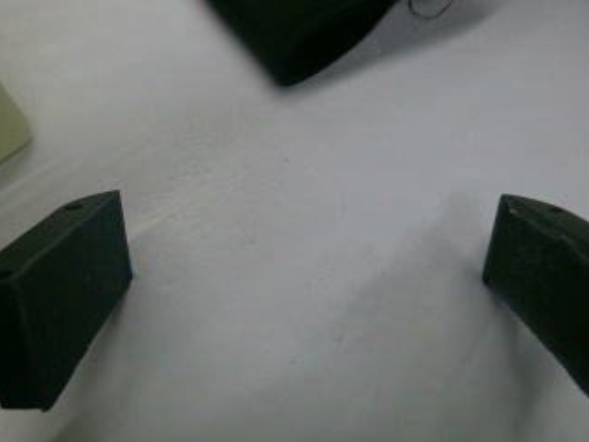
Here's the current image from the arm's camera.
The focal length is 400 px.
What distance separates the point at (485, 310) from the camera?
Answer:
Its depth is about 0.101 meters.
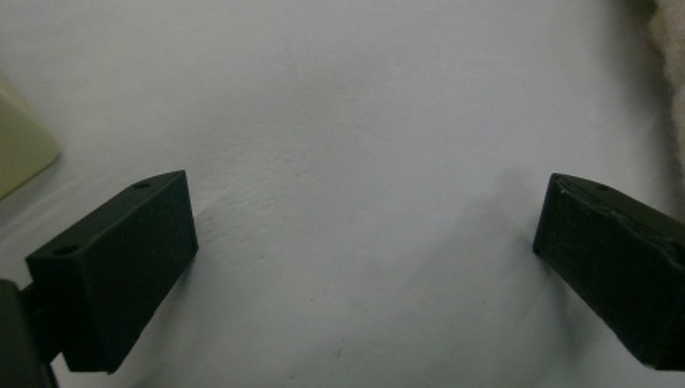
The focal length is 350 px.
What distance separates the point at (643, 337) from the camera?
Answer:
Its depth is about 0.057 meters.
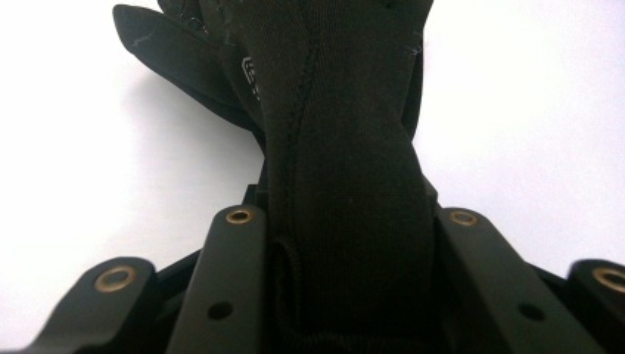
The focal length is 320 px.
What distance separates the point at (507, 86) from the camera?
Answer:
Its depth is about 0.165 meters.
